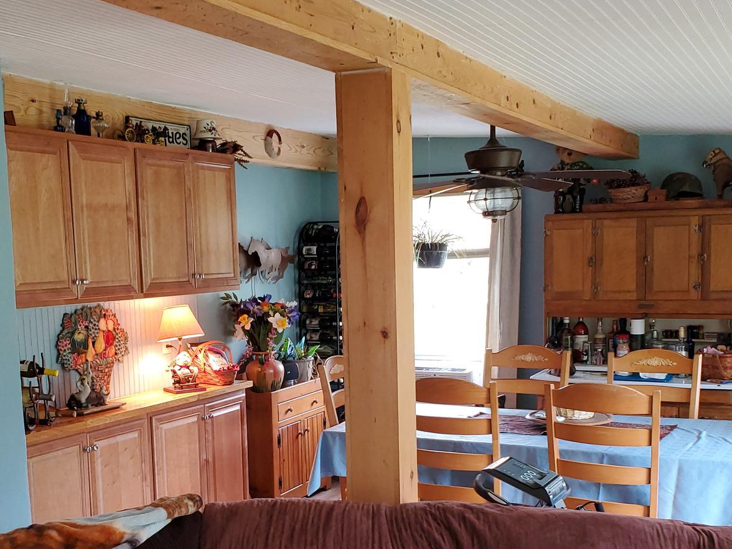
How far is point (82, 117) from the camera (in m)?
4.456
